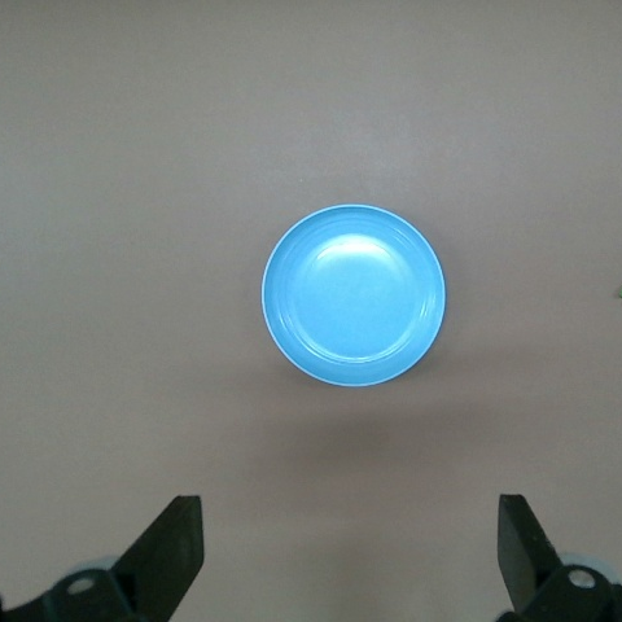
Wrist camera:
Measured side to side, is the blue plate larger than 0.1 m? Format: JSON
Answer: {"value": true}
How far is the blue plate from me, looking through this camera in metres? A rough figure will do. Format: JSON
Answer: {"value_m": 0.56}
